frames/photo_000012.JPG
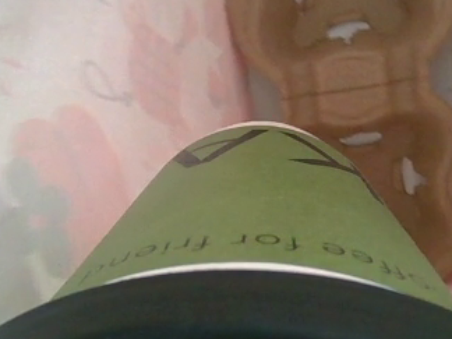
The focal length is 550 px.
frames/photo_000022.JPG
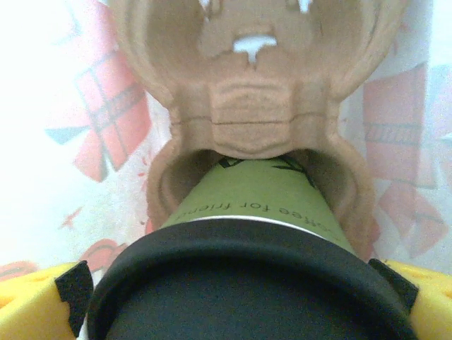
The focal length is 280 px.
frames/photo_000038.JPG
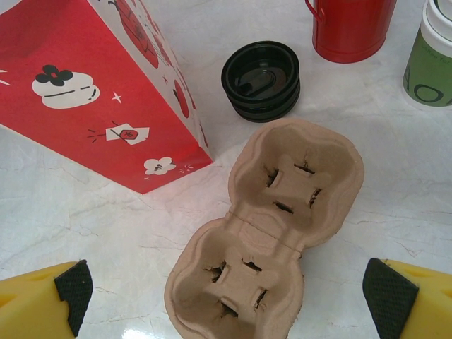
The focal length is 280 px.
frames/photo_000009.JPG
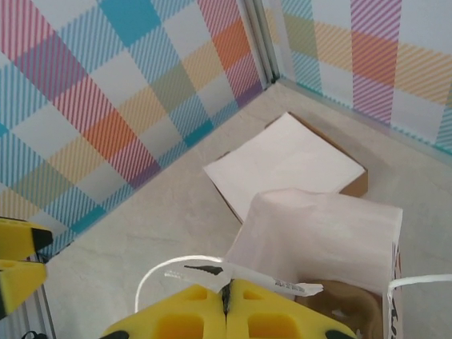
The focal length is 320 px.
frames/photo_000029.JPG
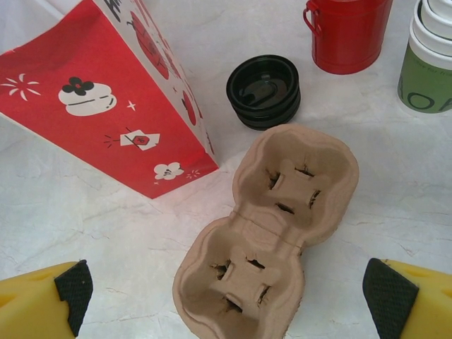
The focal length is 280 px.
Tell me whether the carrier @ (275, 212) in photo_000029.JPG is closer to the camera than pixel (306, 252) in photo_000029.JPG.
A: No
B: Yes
B

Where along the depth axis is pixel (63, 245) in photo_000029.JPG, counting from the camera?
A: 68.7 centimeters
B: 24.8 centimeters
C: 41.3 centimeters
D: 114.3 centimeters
C

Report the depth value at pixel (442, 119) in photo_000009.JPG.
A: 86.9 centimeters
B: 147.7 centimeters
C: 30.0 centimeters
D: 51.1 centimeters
D

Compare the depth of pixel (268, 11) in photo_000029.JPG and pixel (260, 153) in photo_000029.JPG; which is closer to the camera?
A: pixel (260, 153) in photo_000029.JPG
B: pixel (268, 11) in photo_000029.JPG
A

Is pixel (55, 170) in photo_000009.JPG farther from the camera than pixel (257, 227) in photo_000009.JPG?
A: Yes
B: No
A

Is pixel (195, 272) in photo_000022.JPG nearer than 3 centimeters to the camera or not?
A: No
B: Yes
A

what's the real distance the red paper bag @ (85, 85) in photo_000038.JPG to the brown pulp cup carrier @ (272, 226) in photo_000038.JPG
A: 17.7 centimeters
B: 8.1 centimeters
A

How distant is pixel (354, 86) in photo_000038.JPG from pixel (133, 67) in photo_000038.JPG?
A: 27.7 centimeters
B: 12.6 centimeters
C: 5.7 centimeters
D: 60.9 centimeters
A

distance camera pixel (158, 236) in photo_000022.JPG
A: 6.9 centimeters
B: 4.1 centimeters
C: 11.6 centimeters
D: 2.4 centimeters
A

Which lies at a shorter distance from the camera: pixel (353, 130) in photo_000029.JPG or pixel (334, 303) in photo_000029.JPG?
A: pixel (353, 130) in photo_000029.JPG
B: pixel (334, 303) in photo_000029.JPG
B

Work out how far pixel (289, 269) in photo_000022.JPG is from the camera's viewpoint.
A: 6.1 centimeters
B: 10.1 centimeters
A

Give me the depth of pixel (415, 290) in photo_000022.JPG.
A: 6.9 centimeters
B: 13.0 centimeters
A

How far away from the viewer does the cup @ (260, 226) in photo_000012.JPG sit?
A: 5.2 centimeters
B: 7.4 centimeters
B

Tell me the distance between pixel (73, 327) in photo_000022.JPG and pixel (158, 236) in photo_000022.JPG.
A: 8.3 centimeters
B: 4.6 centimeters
B

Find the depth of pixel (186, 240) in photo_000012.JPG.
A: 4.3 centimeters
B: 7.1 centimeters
B

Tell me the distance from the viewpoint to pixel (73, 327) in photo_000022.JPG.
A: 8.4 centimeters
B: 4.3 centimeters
A

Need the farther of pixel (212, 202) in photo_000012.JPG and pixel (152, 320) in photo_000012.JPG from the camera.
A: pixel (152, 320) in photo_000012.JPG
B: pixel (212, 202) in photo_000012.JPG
B

